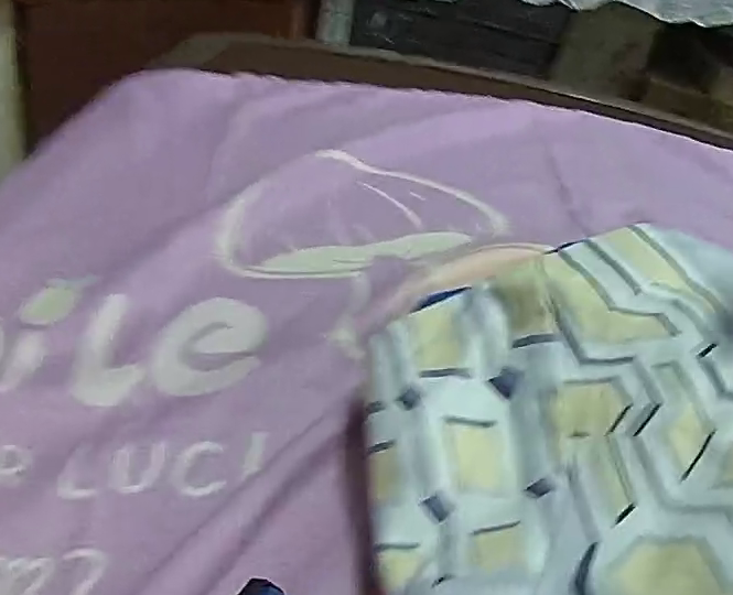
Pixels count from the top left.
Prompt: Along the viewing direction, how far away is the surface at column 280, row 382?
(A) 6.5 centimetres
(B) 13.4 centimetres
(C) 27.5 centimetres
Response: (C) 27.5 centimetres

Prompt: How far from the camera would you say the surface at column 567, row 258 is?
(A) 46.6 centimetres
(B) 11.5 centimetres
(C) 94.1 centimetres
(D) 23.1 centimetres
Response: (D) 23.1 centimetres

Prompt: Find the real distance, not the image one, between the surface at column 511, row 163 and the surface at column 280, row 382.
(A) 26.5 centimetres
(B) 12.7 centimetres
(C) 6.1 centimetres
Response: (A) 26.5 centimetres

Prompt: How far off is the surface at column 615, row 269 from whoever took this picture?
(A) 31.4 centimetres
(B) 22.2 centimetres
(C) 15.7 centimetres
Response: (B) 22.2 centimetres

